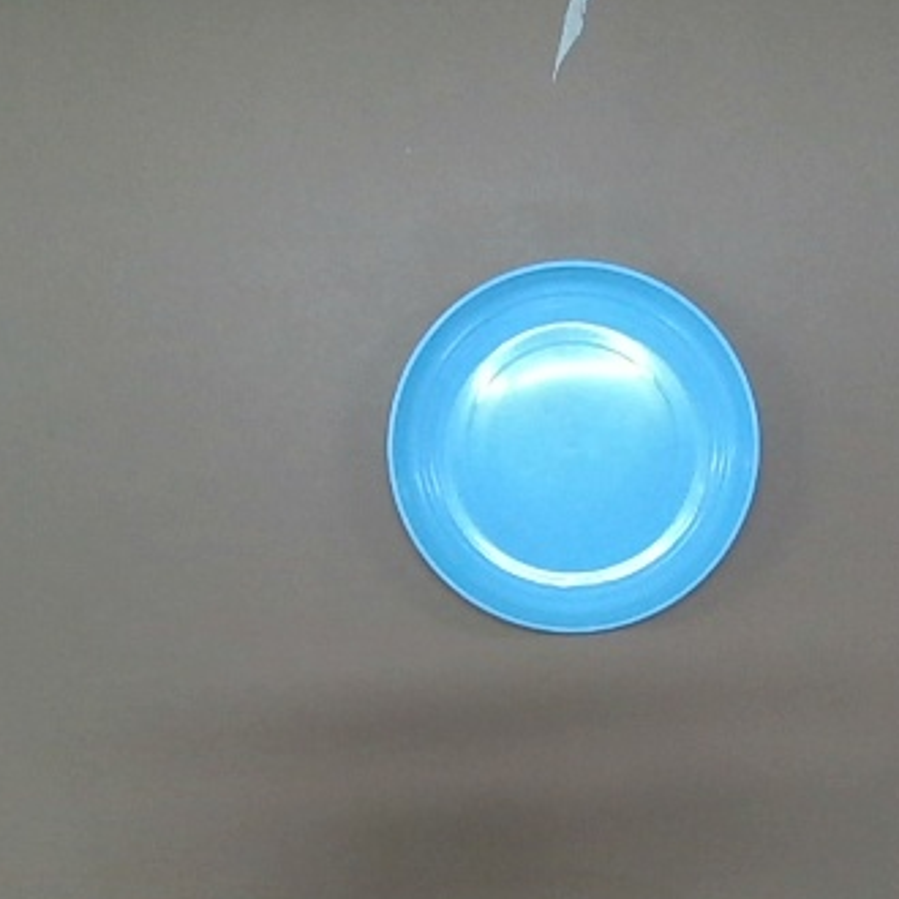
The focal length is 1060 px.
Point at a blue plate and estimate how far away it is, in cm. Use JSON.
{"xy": [573, 420], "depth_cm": 58.2}
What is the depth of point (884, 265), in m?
0.580
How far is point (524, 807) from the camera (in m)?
0.608
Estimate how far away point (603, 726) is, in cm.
60.3
